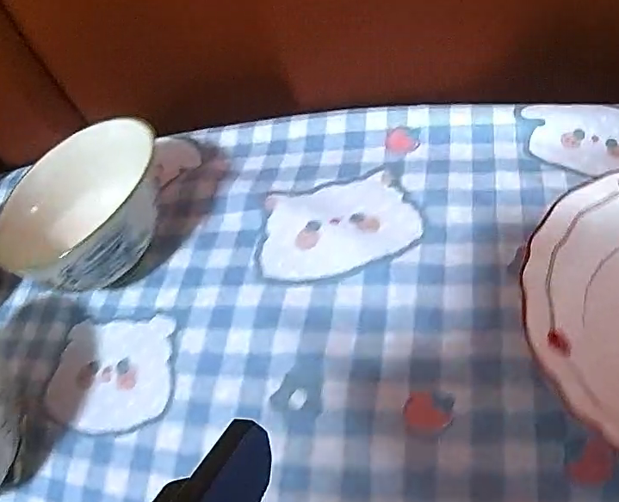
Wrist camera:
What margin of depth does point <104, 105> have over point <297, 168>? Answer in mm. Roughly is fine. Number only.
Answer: 57
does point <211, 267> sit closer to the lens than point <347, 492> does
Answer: No.
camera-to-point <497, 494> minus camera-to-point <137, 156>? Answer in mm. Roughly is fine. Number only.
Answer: -125
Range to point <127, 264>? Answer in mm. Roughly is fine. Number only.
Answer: 306
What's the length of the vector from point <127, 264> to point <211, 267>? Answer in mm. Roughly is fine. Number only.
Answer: 53
